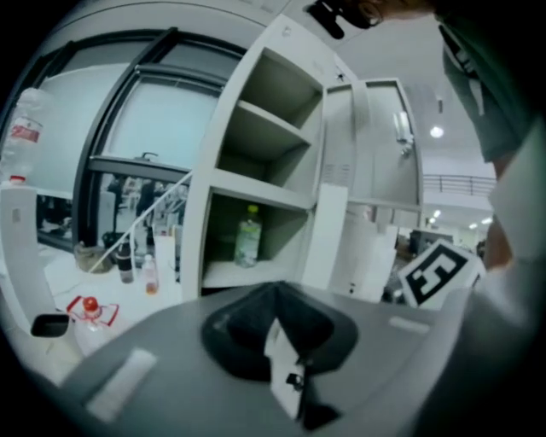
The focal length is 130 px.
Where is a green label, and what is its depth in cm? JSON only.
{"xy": [248, 235], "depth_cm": 35.8}
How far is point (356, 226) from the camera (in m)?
0.462
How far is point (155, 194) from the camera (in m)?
0.683
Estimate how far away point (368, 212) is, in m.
0.518
